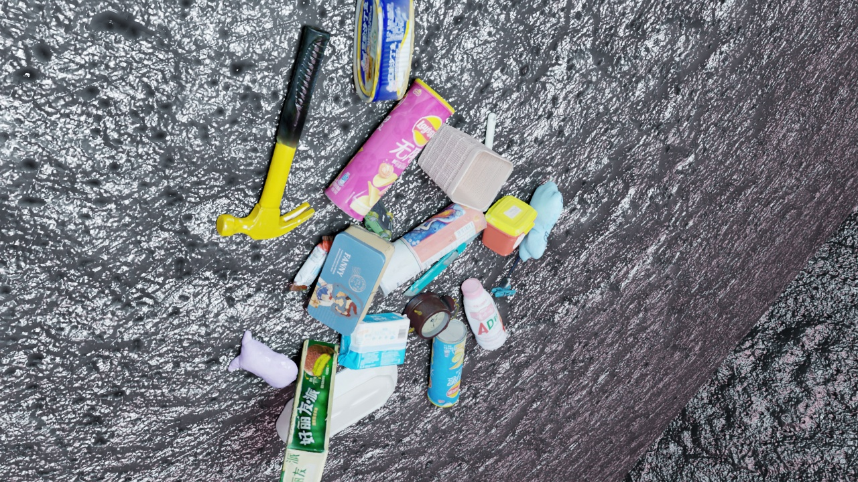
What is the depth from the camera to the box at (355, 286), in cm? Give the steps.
Edge pixels: (369, 231), (328, 326)
Real size parallel to the image plane ≈ 16.2 cm
Apparent size = √((369 − 328)² + (326 − 231)²) = 103 px
Focal length ≈ 620 px
Distance = focal length × real size ÷ apparent size = 620 × 16.2 ÷ 103 = 97.5 cm
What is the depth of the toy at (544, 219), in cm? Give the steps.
Edge pixels: (551, 180), (533, 258)
Real size parallel to the image plane ≈ 15.2 cm
Apparent size = √((551 − 533)² + (258 − 180)²) = 80 px
Distance = focal length × real size ÷ apparent size = 620 × 15.2 ÷ 80 = 117.8 cm
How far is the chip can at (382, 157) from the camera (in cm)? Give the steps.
Edge pixels: (437, 92), (339, 209)
Real size parallel to the image plane ≈ 21.8 cm
Apparent size = √((437 − 339)² + (209 − 92)²) = 153 px
Distance = focal length × real size ÷ apparent size = 620 × 21.8 ÷ 153 = 88.3 cm
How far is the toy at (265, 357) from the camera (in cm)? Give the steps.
Edge pixels: (240, 351), (296, 378)
Real size parallel to the image plane ≈ 10.1 cm
Apparent size = √((296 − 240)² + (378 − 351)²) = 62 px
Distance = focal length × real size ÷ apparent size = 620 × 10.1 ÷ 62 = 101.0 cm
